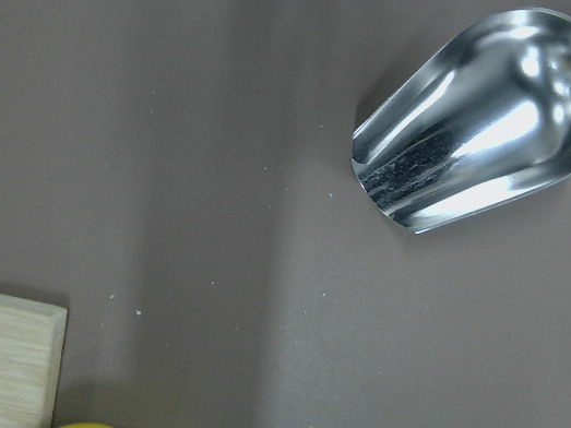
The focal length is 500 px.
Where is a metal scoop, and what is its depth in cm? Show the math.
Pixel: (509, 108)
Edges: (498, 14), (564, 177)
Apparent size = sqrt((564 - 498)**2 + (177 - 14)**2) = 176 px
True size ~ 9.5 cm
Depth = focal length * true size / apparent size = 500 * 9.5 / 176 = 27.0 cm
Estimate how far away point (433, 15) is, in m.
0.302
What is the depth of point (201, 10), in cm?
30.4
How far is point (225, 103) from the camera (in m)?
0.308
